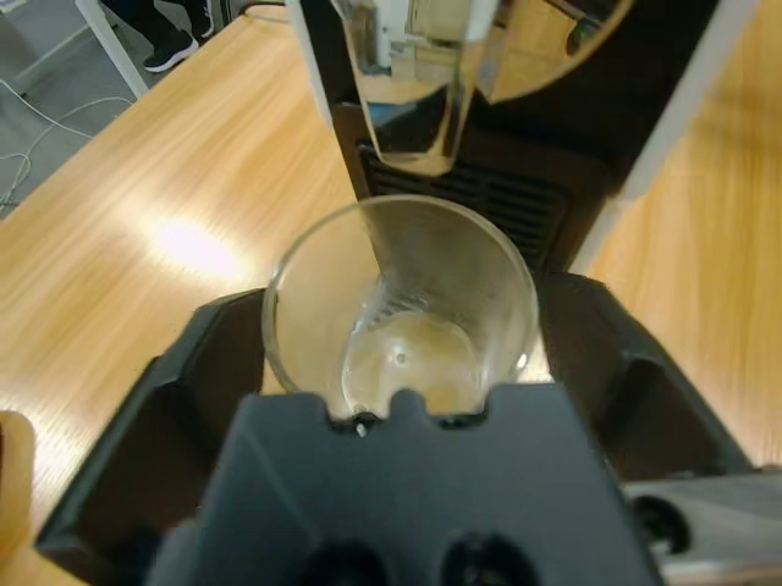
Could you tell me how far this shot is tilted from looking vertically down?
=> 31°
